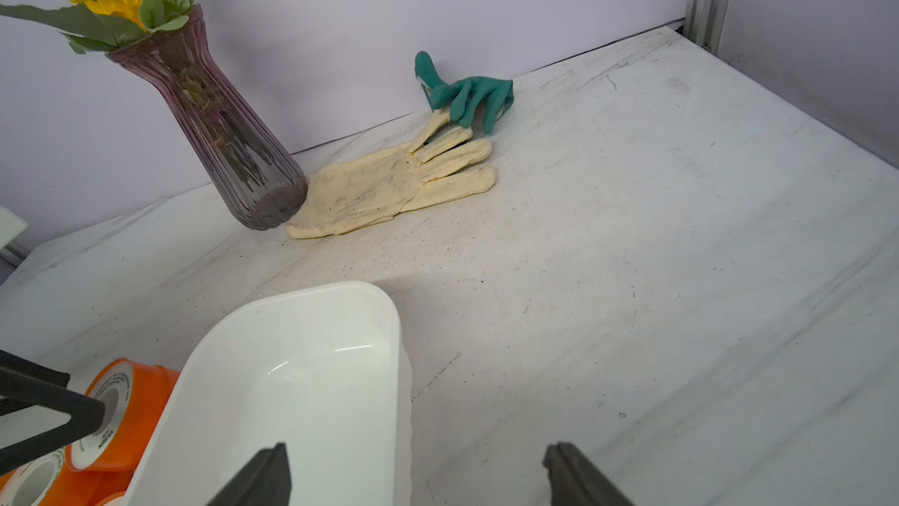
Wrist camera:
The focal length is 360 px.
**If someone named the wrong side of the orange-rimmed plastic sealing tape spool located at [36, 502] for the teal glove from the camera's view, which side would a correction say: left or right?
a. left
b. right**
b

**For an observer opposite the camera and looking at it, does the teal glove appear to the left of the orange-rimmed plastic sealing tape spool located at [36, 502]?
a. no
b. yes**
b

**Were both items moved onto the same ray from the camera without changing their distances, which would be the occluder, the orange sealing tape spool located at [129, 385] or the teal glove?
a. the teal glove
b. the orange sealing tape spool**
b

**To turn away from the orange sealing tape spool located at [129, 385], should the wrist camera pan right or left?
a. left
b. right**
b

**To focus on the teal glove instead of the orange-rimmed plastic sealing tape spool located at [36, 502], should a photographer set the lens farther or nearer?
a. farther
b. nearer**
a

